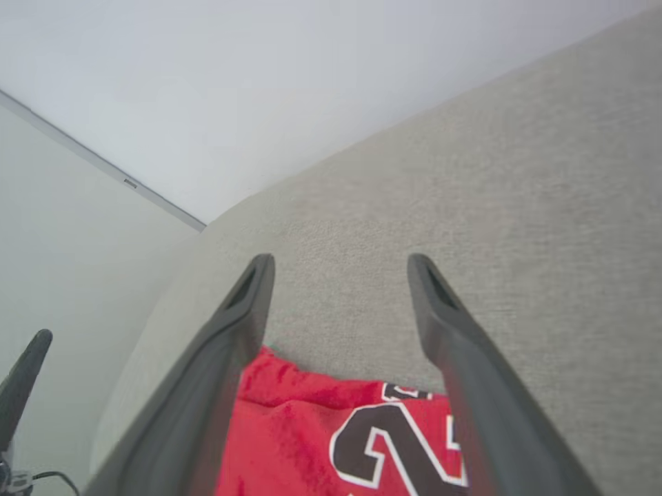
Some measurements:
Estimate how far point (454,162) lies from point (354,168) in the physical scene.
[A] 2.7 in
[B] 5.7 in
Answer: [B] 5.7 in
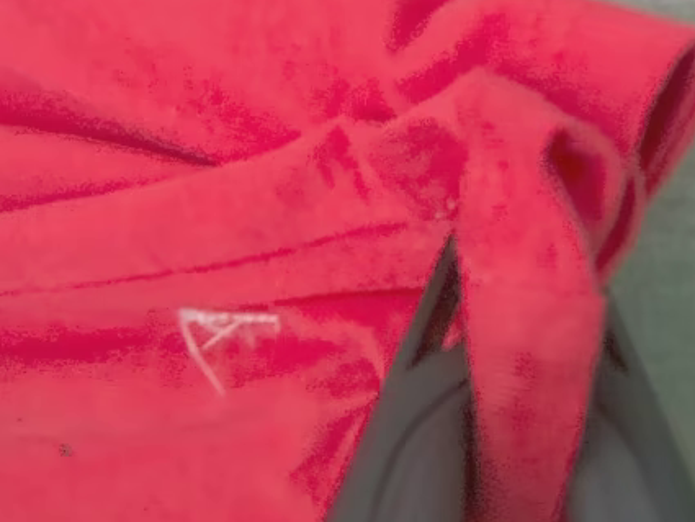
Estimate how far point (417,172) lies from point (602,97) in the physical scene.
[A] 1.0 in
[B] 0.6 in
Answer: [A] 1.0 in
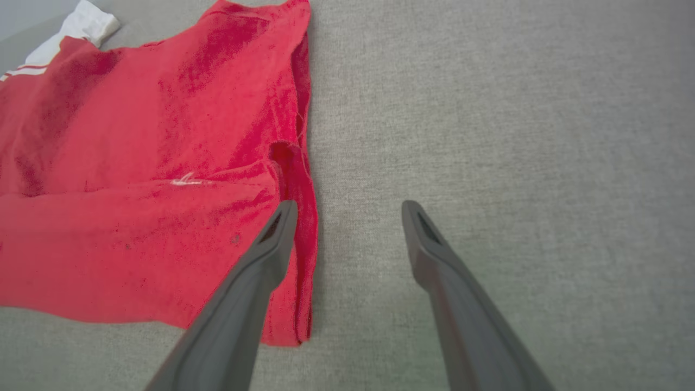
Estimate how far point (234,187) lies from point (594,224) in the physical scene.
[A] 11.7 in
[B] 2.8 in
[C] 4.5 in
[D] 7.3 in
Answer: [D] 7.3 in
